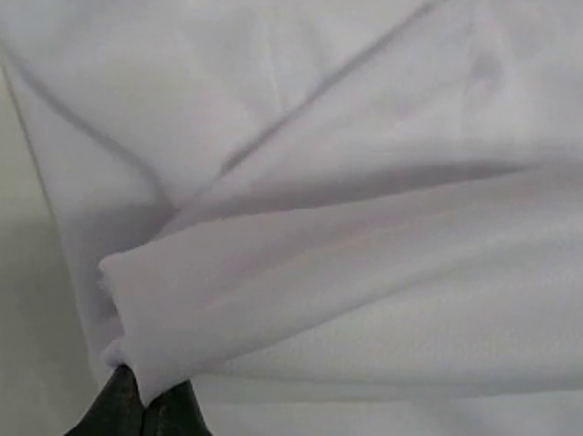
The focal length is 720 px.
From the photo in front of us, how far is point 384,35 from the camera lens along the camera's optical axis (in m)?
0.245

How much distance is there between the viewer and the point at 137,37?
214mm

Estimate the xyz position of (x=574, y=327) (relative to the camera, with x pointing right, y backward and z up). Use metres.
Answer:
(0.067, -0.179, -0.027)

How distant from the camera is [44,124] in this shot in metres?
0.211

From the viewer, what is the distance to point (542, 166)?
28.0 centimetres

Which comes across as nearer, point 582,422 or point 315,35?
point 315,35

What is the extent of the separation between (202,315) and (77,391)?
11.9cm

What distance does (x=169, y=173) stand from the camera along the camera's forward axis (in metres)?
0.227

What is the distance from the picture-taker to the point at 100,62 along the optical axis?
8.33 inches

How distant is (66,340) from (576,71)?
0.202m

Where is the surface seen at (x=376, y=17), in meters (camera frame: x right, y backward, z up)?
(0.026, -0.243, 0.063)

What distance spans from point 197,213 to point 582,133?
0.486ft

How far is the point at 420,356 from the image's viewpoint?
0.162 meters

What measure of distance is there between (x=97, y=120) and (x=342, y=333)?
109mm

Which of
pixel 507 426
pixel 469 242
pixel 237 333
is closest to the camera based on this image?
pixel 237 333

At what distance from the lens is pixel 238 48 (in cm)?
22.7

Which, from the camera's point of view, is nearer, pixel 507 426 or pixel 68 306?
pixel 68 306

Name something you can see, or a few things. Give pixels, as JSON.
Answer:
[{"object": "white t-shirt", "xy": [395, 188]}]
